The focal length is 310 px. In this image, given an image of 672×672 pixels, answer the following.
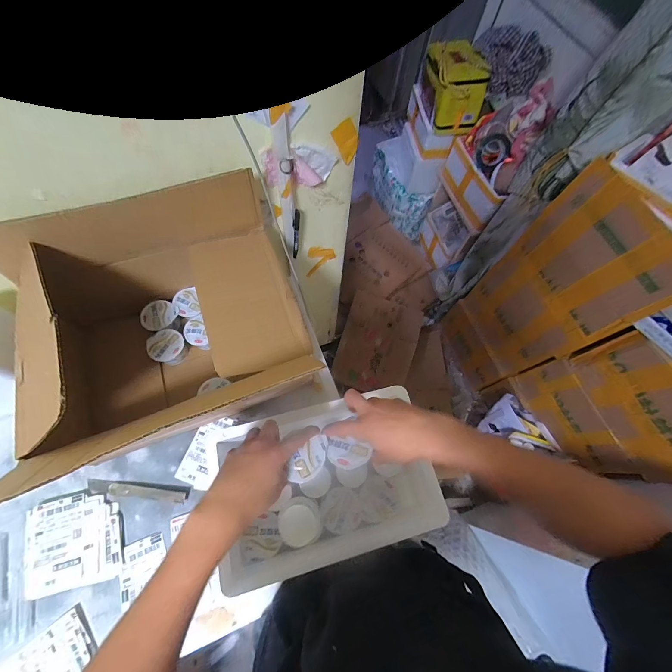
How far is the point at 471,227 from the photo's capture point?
1.273 meters

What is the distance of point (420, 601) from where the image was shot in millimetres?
347

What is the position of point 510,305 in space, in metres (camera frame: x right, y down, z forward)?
(0.627, -0.109, 1.118)

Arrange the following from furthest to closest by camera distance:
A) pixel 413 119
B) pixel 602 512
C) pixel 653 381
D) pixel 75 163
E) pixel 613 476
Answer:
pixel 413 119 > pixel 613 476 > pixel 653 381 > pixel 75 163 > pixel 602 512

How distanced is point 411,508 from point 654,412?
738 millimetres

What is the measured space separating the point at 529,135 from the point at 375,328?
35.20 inches

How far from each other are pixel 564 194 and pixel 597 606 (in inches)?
39.08

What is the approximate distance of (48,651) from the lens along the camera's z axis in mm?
475

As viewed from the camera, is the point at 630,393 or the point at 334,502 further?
the point at 630,393

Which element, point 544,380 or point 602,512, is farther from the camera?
point 544,380

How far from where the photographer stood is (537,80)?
109.1 centimetres

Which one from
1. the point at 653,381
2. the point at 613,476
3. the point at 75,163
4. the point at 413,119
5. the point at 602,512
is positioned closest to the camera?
the point at 602,512

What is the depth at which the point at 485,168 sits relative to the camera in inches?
45.68

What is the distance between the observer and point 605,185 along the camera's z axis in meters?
0.775

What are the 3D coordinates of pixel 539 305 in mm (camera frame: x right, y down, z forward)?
(644, -98, 987)

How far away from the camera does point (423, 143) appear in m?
1.347

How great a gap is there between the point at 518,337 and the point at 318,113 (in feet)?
3.308

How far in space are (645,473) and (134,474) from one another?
1.276 meters

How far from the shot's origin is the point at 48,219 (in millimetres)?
430

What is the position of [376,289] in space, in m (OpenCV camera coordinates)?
(0.201, -0.231, 1.541)

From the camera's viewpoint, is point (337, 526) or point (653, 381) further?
point (653, 381)

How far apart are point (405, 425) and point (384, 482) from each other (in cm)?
23.1

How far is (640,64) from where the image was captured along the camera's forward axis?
2.223ft
